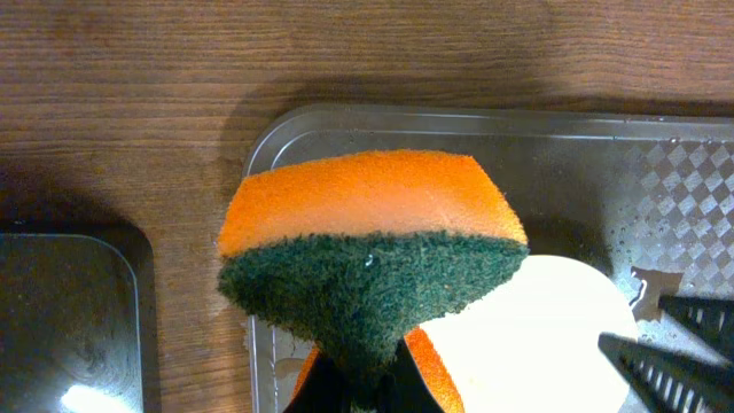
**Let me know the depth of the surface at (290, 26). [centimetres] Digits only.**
20.6

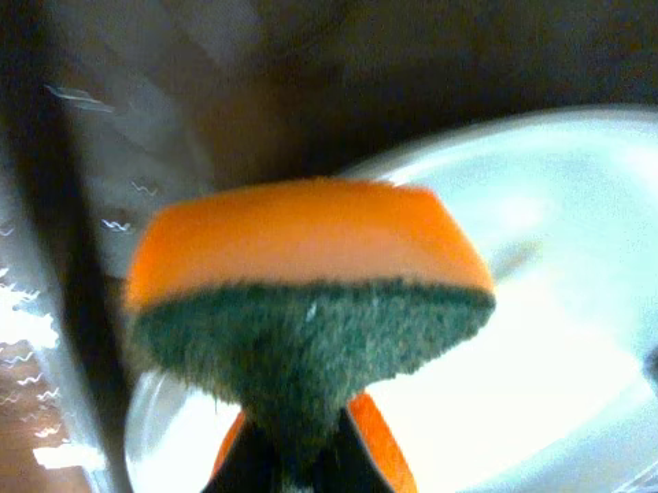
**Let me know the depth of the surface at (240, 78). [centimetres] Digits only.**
9.9

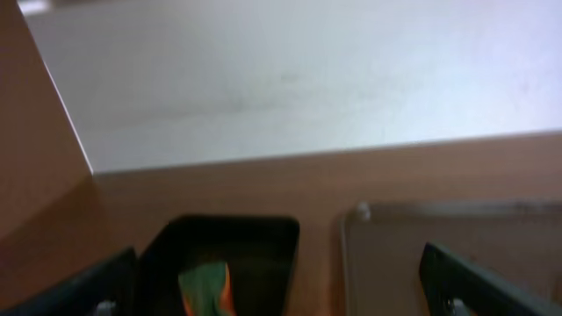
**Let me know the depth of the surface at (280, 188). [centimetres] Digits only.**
53.2

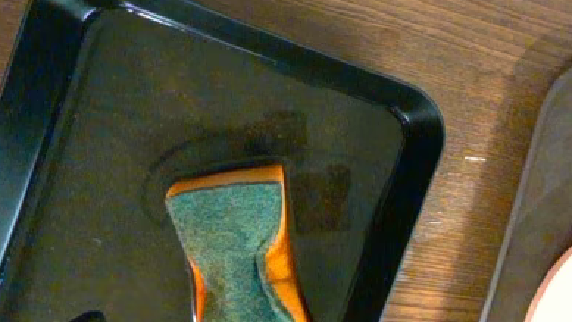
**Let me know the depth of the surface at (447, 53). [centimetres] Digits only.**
25.5

